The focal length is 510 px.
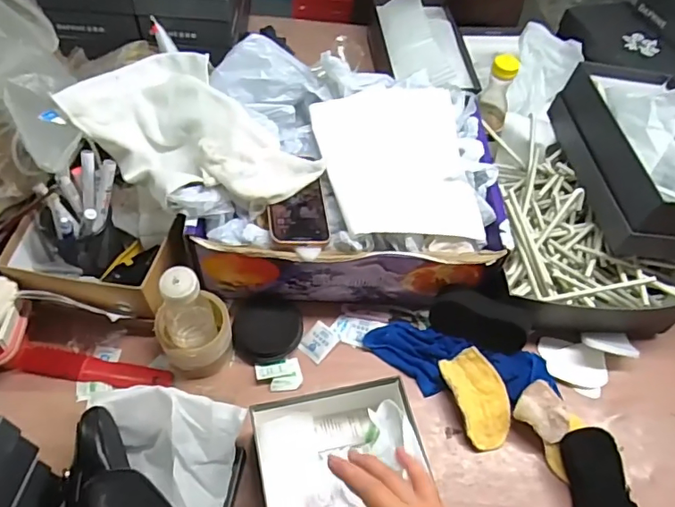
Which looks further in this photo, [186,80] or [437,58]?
[437,58]

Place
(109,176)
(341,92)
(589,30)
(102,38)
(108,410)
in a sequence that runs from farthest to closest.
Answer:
1. (589,30)
2. (102,38)
3. (341,92)
4. (109,176)
5. (108,410)

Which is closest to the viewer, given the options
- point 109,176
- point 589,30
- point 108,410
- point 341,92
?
point 108,410

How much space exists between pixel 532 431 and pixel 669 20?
0.854 metres

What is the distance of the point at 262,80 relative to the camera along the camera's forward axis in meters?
0.729

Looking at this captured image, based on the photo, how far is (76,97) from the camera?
0.616 meters

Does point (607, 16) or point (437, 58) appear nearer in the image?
point (437, 58)

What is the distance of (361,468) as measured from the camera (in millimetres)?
410

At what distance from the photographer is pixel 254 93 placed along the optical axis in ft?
2.406

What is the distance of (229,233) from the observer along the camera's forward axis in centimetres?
63.3

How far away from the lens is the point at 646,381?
0.694m

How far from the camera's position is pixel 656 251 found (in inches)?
29.10

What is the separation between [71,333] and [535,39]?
0.923m

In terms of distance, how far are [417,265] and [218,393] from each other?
1.000 ft

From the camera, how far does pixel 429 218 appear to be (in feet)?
2.244

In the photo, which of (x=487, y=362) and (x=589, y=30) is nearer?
(x=487, y=362)

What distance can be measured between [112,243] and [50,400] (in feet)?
0.750

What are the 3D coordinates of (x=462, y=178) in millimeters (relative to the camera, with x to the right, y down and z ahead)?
(170, -102, 702)

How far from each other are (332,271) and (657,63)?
2.606 feet

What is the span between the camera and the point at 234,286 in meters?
0.706

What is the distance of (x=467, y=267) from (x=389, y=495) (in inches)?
13.80

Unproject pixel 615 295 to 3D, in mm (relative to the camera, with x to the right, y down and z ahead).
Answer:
(378, 57, 706)

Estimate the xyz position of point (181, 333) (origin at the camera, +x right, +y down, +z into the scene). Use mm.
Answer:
(-200, 103, 655)
